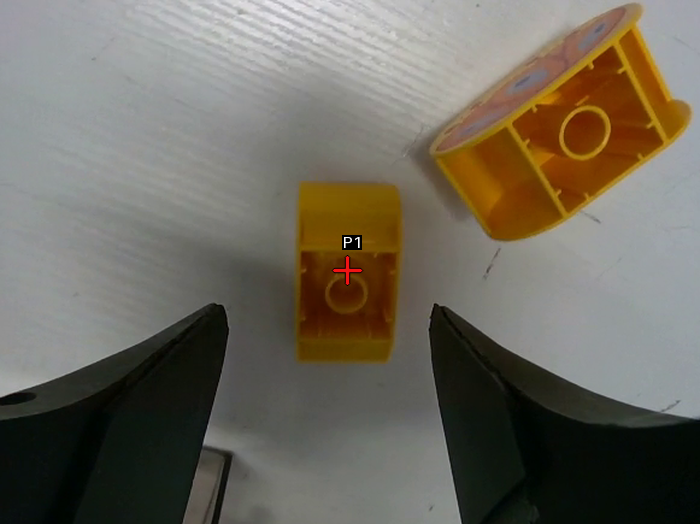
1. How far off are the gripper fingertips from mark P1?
0.017 m.
